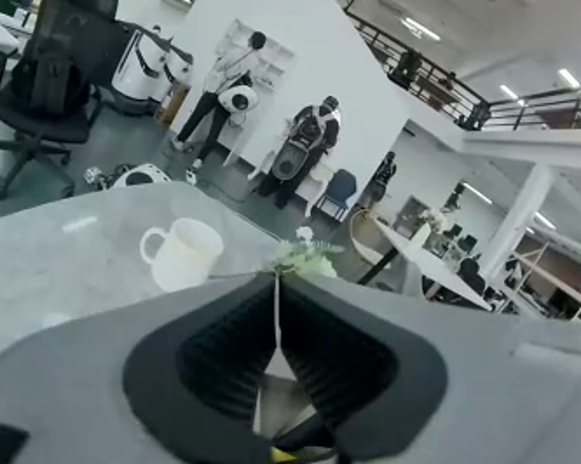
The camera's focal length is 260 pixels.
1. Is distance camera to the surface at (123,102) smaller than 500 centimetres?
yes
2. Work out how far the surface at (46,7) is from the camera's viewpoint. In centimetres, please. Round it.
69 centimetres from the camera.
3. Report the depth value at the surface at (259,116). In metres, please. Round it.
It's about 3.55 metres away.
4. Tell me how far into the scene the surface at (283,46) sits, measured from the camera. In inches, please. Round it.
The surface at (283,46) sits about 124 inches away.
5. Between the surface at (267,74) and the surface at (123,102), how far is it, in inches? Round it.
I'd say 80 inches.
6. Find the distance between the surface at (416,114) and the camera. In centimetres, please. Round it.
That's 470 centimetres.
